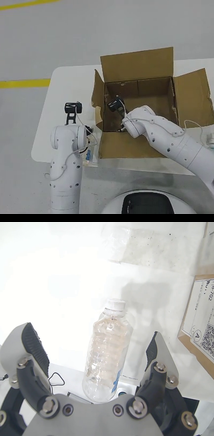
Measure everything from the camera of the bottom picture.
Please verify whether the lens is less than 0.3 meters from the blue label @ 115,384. yes
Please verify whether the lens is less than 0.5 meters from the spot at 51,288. yes
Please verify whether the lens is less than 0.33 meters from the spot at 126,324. yes
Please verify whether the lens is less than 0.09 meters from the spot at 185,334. no
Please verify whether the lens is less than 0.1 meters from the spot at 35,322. no
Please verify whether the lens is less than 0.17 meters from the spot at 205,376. no
